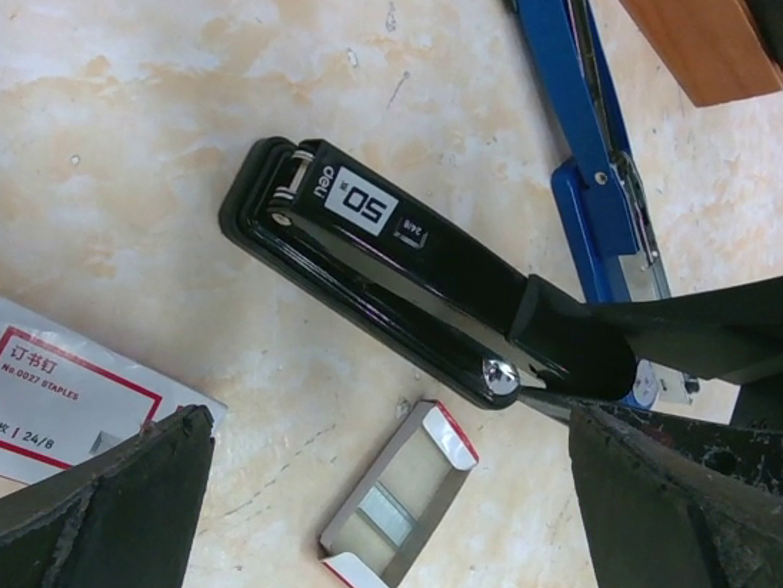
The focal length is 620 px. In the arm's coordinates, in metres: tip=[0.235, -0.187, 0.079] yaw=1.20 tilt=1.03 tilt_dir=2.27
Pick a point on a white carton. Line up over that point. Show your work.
White carton: at (39, 399)
Spot straight below the gripper: (258, 399)
Offset right in the image ≈ -0.066 m
Offset up in the image ≈ 0.005 m
Image right, in the arm's axes = (cos(yaw), sin(yaw)) = (cos(1.20), sin(1.20)) = (0.362, 0.932)
Image up, in the arm's axes = (-sin(yaw), cos(yaw)) = (-0.932, 0.362)
Move = offset right × image right + offset up × image up = -0.066 × (0.362, 0.932) + 0.005 × (-0.932, 0.362) = (-0.029, -0.060) m
Goal = tip + move = (0.235, -0.187) + (-0.029, -0.060) = (0.206, -0.247) m
Distance to move = √((-0.029)² + (-0.060)²) = 0.067 m
Lined up before the move (within 0.02 m)? 0.067 ≥ 0.02, so no
